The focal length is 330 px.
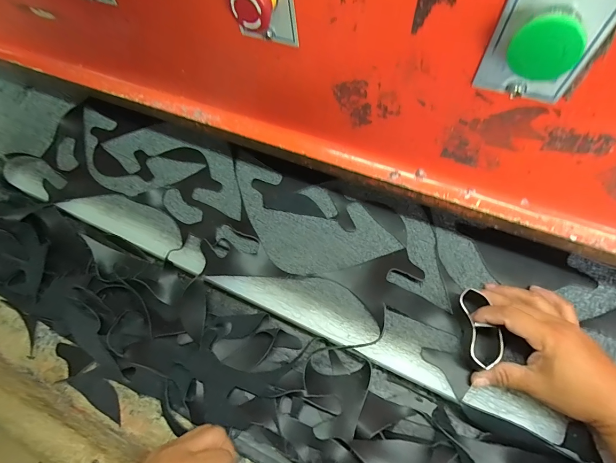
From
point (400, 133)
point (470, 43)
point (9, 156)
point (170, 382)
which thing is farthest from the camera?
point (9, 156)

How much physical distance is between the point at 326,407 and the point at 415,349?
0.116m

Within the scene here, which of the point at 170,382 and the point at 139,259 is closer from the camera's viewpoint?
the point at 170,382

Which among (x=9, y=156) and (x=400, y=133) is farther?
(x=9, y=156)

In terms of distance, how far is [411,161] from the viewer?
369mm

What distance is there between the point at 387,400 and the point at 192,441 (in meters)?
0.204

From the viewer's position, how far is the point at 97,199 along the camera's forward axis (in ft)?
1.572

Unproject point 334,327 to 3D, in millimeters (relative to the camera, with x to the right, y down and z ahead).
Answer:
(31, 110, 384)

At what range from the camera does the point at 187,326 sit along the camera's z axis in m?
0.412

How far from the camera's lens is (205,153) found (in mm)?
499

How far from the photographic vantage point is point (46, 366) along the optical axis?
405 mm

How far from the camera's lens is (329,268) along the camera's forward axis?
0.414 m

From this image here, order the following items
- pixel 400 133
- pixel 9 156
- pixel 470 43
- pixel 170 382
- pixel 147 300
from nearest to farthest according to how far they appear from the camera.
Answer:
pixel 470 43
pixel 400 133
pixel 170 382
pixel 147 300
pixel 9 156

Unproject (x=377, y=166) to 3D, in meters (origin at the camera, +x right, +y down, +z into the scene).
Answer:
(0.081, -0.076, 0.387)

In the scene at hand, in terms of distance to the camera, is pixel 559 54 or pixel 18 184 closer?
pixel 559 54

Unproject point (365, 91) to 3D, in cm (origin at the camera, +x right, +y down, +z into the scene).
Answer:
(5.4, -13.1, 31.3)

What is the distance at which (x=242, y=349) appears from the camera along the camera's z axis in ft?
1.348

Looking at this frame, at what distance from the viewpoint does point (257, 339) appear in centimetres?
41.4

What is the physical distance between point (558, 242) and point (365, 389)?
25.5 centimetres

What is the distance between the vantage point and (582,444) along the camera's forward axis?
1.001ft

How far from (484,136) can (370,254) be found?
0.182 m

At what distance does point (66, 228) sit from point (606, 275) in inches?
27.83

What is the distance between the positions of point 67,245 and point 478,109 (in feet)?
1.773
